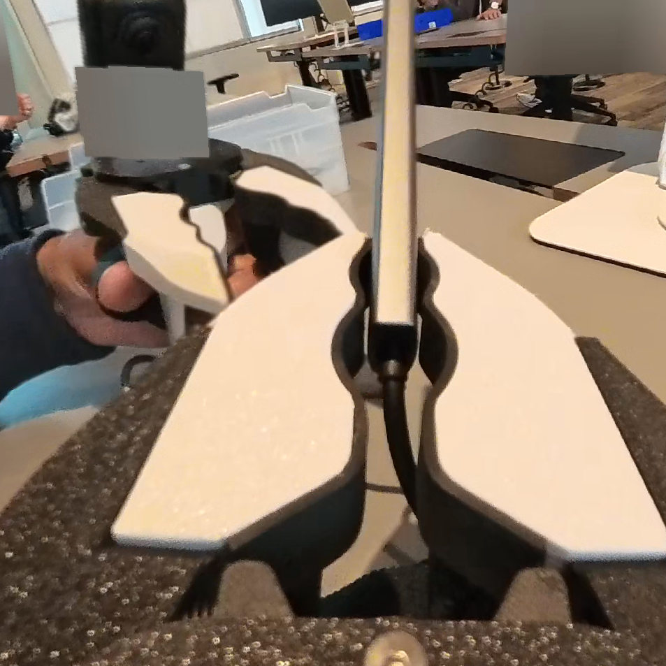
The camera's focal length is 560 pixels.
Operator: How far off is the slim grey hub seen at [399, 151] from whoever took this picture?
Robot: About 11.6 cm.
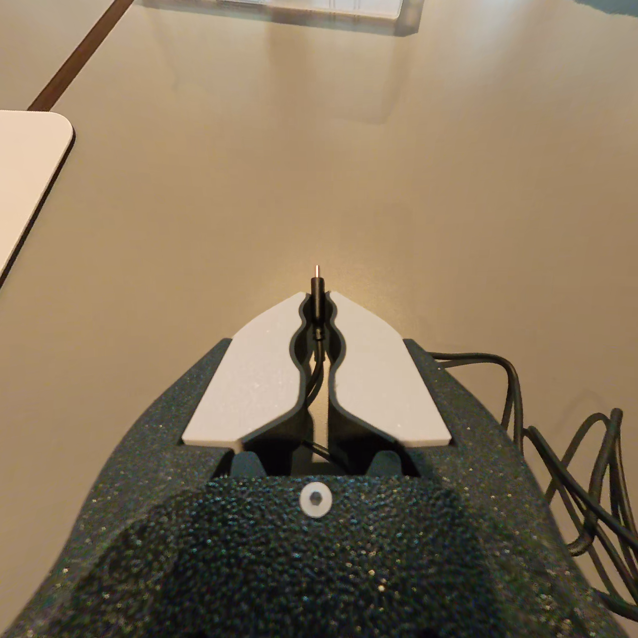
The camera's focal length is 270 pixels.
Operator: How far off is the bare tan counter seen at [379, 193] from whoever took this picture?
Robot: About 18.8 cm.
